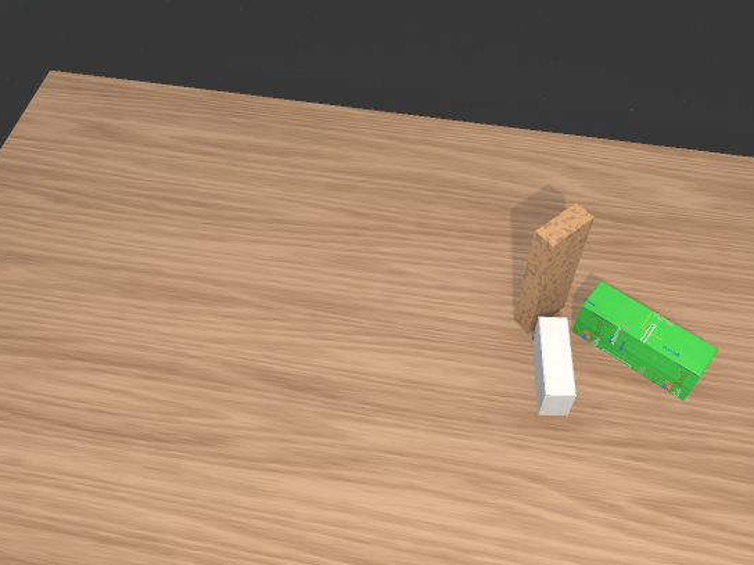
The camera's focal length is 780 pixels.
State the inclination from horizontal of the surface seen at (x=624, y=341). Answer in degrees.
90
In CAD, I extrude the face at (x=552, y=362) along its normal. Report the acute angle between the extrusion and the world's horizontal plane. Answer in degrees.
90
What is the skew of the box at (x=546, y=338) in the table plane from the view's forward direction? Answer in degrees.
4
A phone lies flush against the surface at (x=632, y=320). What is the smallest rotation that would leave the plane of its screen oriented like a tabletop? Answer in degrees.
0
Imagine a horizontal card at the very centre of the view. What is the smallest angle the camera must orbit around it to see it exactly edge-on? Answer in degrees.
56
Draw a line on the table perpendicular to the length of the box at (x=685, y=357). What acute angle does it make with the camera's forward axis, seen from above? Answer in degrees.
39
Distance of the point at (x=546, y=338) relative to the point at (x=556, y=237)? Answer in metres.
0.08
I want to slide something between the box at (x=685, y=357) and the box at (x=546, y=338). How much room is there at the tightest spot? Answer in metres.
0.01
